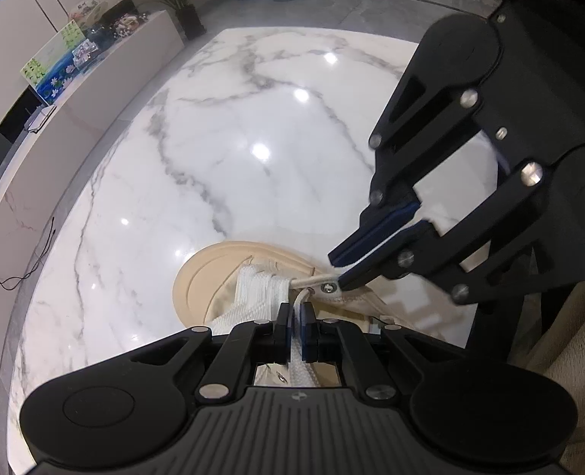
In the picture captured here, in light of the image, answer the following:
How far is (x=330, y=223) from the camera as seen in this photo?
0.285 m

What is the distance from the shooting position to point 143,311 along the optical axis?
0.284 metres

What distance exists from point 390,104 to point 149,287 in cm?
30.1

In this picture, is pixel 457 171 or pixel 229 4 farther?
pixel 229 4

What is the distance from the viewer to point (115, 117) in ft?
3.846

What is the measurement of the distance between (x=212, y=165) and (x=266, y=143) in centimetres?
7.5

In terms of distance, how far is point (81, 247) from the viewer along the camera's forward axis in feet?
1.125

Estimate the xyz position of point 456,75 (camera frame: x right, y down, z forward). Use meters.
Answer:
(0.068, -0.068, 0.089)

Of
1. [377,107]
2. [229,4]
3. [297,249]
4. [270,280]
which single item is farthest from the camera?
[229,4]

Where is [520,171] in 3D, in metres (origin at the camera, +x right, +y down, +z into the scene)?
(0.078, -0.023, 0.072)

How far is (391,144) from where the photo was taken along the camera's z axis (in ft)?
0.402

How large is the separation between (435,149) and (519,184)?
0.132 feet

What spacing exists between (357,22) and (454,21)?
151.4 cm

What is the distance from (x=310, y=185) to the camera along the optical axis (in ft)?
1.006

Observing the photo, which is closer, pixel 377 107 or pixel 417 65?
pixel 417 65

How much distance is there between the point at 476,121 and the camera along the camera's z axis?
0.283 feet

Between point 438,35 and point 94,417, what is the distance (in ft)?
0.582

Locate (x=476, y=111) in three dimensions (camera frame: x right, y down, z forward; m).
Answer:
(0.071, -0.049, 0.085)

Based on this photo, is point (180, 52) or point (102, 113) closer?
point (102, 113)

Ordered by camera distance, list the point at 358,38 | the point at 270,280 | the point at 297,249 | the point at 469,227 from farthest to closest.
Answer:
the point at 358,38 > the point at 297,249 > the point at 270,280 > the point at 469,227

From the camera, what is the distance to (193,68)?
0.469m

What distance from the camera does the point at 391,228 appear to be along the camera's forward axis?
125 millimetres

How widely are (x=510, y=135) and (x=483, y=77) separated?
0.027 metres
